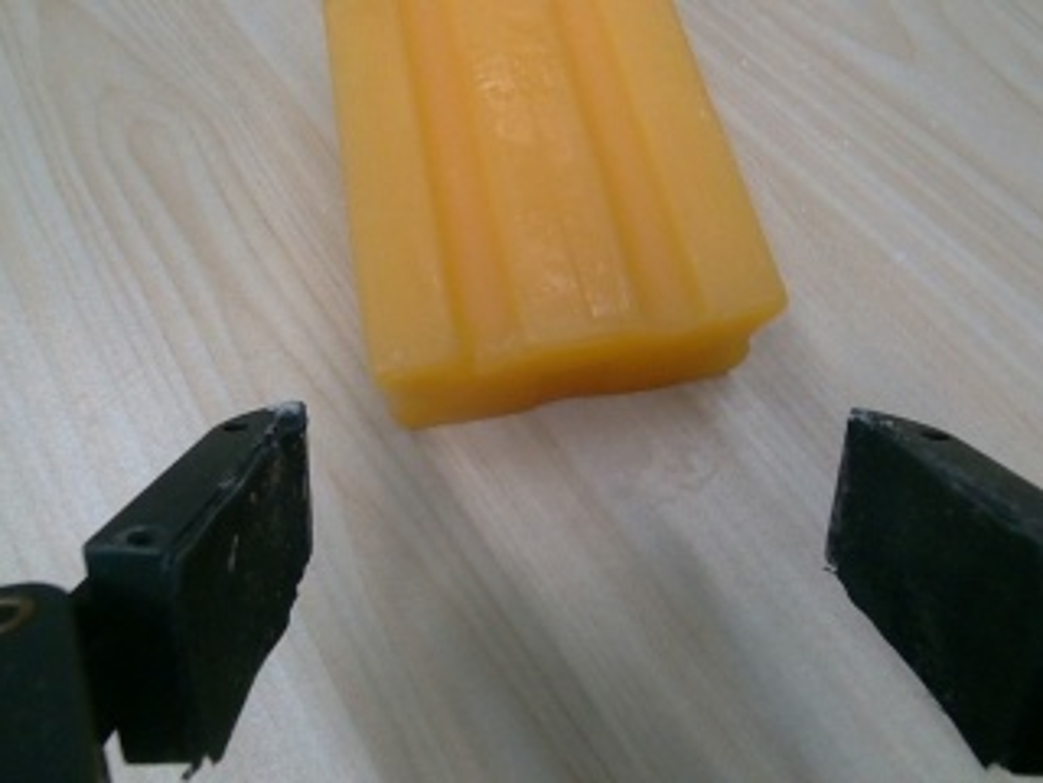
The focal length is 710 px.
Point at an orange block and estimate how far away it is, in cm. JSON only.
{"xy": [545, 197], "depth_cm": 12.8}
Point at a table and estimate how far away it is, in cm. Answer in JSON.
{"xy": [953, 197], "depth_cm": 16.1}
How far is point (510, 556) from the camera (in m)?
0.136
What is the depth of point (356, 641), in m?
0.131
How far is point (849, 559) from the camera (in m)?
0.090
